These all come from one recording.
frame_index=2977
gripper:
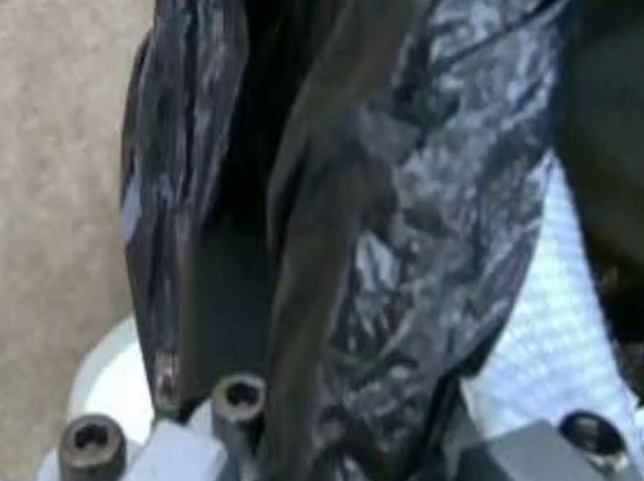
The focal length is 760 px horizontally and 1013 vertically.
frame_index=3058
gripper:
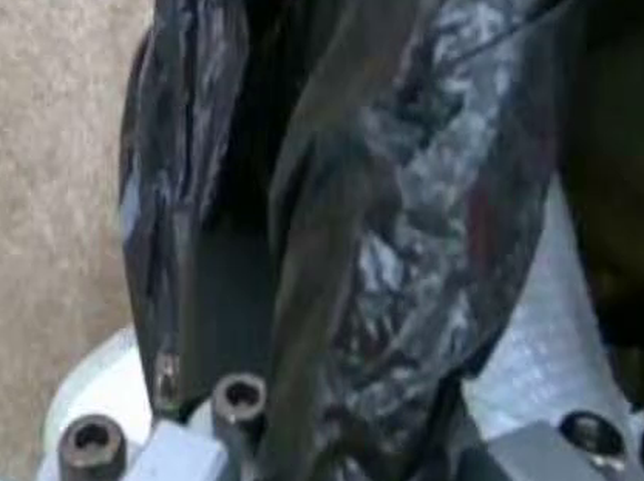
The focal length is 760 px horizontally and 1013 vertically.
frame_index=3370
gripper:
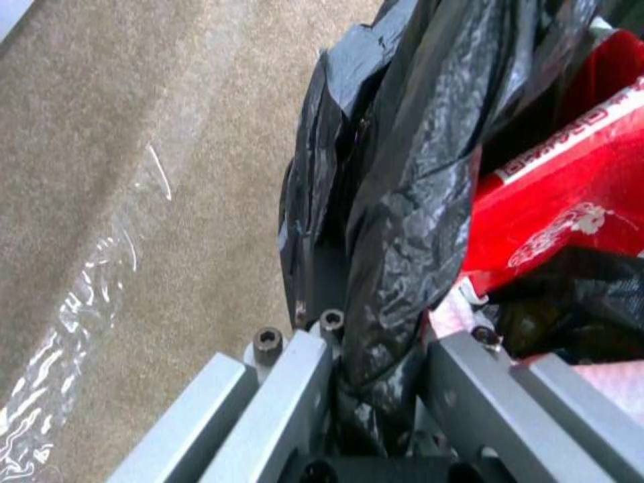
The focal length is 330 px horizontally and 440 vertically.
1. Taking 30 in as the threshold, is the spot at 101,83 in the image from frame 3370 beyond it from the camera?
no
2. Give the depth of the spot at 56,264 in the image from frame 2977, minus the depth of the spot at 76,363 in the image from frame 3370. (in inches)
3.5 in
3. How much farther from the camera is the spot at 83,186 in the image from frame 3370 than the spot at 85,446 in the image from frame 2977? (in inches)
10.8 in
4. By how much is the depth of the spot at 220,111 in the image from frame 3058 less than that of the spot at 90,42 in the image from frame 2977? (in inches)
12.8 in
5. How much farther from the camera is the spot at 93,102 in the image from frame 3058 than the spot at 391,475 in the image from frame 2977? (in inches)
15.7 in
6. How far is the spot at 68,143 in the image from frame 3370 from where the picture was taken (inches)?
14.6 in
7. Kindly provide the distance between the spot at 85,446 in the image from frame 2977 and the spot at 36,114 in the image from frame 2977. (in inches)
14.4 in
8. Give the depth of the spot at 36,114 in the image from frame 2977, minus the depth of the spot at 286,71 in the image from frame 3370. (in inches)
-3.0 in
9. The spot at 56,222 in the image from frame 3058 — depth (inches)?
18.1 in
